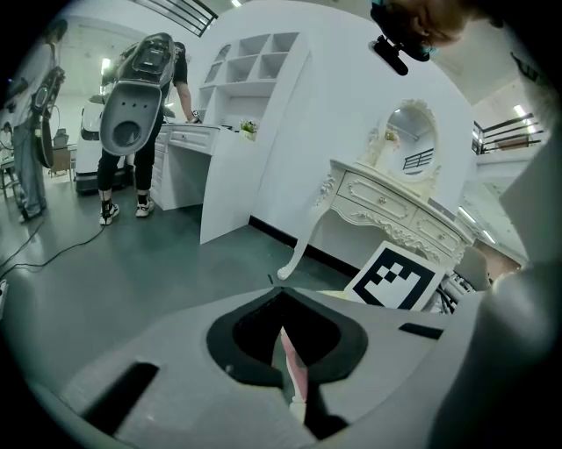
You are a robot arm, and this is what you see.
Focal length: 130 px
Find the depth of point 263,251.
A. 75.5 inches
B. 41.0 inches
B
Find the depth of point 224,161.
A. 14.5 inches
B. 28.5 inches
C. 7.3 inches
D. 3.7 inches
B
Find the depth of point 301,287.
A. 32.1 inches
B. 63.6 inches
C. 45.2 inches
D. 22.8 inches
A
Find the depth of point 370,151.
A. 56.3 inches
B. 30.8 inches
C. 102.8 inches
D. 16.9 inches
B
